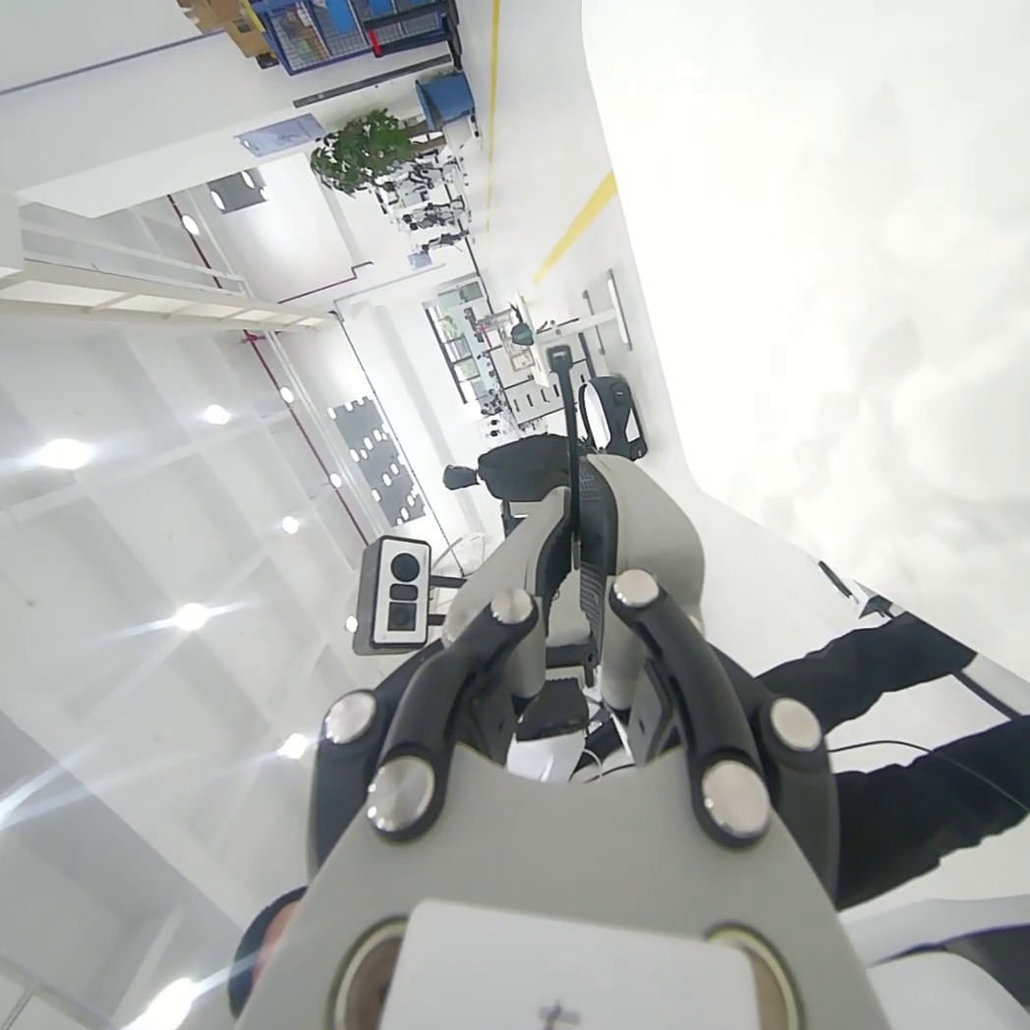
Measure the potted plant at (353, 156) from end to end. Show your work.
True size ≈ 101.5 cm
Opposite edges: (319, 177), (404, 126)
Apparent size = √((404 − 319)² + (177 − 126)²) = 99 px
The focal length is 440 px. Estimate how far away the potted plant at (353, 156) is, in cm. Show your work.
Distance from the camera = focal length × true size / apparent size = 440 × 101.5 / 99 = 451.1 cm
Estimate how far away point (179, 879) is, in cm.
316.1
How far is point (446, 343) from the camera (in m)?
6.255
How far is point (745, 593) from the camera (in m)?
2.427
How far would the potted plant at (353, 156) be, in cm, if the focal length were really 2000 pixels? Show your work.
Distance from the camera = focal length × true size / apparent size = 2000 × 101.5 / 99 = 2050.5 cm
